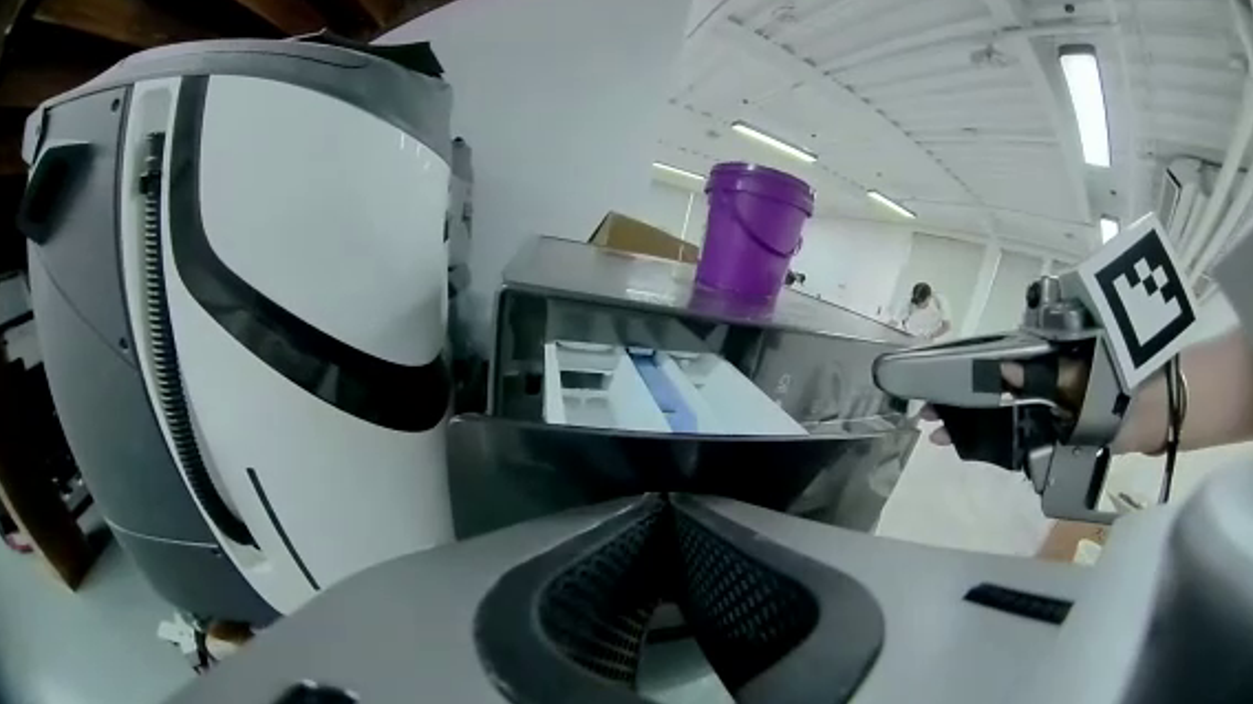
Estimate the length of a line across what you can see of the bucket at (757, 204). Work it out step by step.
Physical size: about 13.4 cm
Edge pixels: (708, 218), (796, 247)
Size in the image = sqrt((796 - 708)^2 + (247 - 218)^2) = 93 px
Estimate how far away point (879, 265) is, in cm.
575.3
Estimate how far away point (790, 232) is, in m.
0.449
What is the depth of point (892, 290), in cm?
556.7
